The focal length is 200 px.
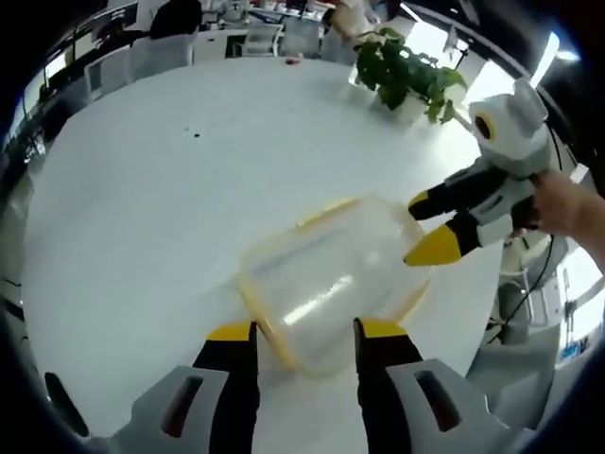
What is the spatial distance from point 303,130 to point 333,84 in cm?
41.1

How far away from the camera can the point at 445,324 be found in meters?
0.218

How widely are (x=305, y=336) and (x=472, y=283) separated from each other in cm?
32.8

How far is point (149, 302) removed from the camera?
148 mm

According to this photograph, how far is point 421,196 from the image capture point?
0.197 m

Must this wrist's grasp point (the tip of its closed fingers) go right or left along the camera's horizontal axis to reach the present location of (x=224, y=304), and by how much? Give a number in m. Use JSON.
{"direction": "left", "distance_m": 0.078}

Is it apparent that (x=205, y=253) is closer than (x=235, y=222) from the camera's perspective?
Yes

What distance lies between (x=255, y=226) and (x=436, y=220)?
1.048 ft

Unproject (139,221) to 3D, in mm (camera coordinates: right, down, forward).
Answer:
(-208, -8, 184)

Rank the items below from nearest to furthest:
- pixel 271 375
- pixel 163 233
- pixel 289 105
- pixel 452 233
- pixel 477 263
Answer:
pixel 452 233, pixel 271 375, pixel 163 233, pixel 477 263, pixel 289 105

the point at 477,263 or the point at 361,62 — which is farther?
the point at 361,62

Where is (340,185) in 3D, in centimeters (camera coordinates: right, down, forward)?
(5.0, -6.4, 29.7)

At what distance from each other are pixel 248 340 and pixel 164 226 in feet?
0.611

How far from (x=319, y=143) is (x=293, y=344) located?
1.046 feet

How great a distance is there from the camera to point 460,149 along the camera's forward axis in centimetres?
67.7

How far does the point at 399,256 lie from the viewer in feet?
0.823

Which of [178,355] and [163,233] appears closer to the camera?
[178,355]

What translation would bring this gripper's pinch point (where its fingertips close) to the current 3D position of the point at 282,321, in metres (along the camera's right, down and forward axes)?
(-0.022, 0.038, 0.052)

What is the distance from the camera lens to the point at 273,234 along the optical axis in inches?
8.93

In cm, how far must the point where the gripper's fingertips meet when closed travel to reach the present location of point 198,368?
8.0

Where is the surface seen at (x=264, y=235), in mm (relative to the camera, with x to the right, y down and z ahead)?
(-49, 9, 223)

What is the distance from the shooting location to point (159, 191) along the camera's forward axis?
0.212 meters

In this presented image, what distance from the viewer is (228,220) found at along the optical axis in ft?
0.721

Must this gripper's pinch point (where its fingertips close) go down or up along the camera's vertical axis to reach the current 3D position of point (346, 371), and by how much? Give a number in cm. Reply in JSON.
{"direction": "down", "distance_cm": 9.7}

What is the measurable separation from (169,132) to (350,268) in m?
0.373

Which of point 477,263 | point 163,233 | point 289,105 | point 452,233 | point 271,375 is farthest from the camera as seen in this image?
point 289,105

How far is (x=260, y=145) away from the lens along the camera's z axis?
300mm
